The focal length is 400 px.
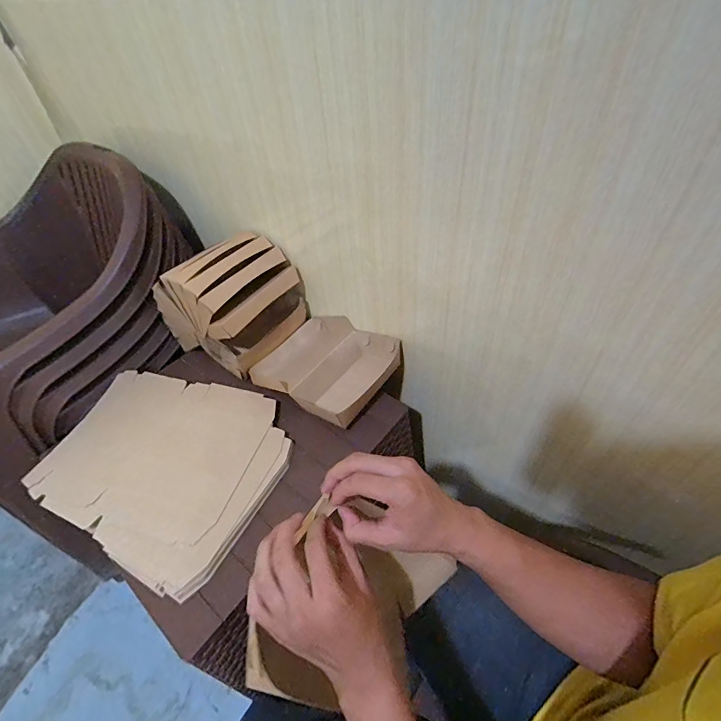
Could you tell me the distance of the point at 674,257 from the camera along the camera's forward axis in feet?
1.184

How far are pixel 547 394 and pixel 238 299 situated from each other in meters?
0.505

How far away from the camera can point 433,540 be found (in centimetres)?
37.2

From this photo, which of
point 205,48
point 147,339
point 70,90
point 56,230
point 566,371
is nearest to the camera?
point 566,371

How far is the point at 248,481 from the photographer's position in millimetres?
589

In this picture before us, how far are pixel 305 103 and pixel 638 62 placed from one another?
36.6 cm

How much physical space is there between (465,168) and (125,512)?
634mm

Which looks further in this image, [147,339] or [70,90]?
[70,90]

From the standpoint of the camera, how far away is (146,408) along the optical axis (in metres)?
0.698

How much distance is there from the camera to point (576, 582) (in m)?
0.366

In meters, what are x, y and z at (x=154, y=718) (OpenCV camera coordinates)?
(-0.464, 0.806, 0.899)

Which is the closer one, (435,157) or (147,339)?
(435,157)

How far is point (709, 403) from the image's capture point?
1.395 feet

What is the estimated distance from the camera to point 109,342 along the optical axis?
753 millimetres

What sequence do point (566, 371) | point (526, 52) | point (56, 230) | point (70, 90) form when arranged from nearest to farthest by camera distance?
point (526, 52), point (566, 371), point (70, 90), point (56, 230)

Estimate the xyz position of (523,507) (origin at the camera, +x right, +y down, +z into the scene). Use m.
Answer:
(0.307, 0.278, 0.754)

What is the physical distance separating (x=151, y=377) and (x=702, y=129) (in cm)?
81.2

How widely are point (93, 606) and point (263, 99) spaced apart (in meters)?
1.263

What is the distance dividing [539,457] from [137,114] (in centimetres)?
96.5

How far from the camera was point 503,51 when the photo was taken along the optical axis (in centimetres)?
34.8

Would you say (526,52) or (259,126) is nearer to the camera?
(526,52)

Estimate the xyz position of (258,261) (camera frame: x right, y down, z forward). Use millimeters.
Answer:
(-180, -175, 709)

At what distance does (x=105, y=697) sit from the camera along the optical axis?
91.0 cm
